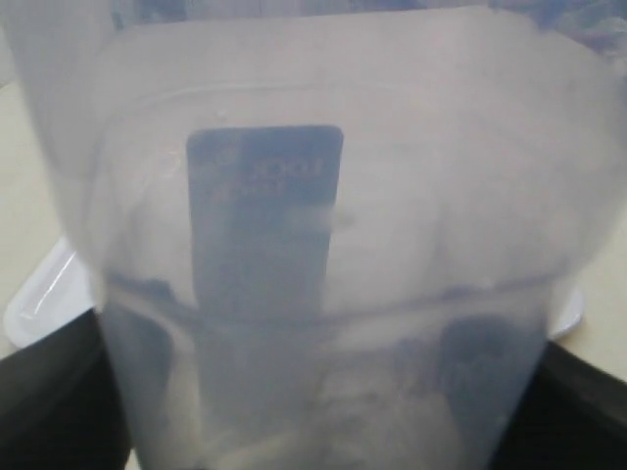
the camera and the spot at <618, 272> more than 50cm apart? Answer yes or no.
No.
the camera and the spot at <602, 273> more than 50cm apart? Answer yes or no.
No.
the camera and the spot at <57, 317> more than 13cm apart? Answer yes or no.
Yes.
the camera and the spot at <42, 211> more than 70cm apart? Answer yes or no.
No.
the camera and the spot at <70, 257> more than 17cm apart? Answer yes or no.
Yes.
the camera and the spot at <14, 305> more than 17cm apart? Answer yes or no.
Yes.
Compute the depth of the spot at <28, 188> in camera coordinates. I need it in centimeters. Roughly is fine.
34
